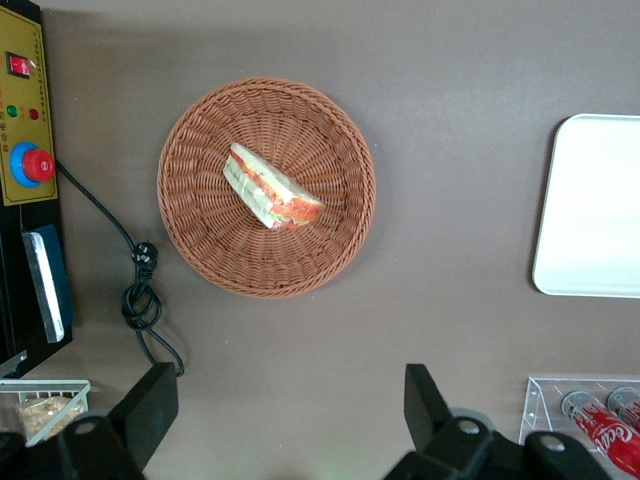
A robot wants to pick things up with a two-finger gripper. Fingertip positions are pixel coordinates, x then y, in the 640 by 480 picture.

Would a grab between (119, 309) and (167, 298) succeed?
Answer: Yes

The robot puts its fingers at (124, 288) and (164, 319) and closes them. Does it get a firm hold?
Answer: Yes

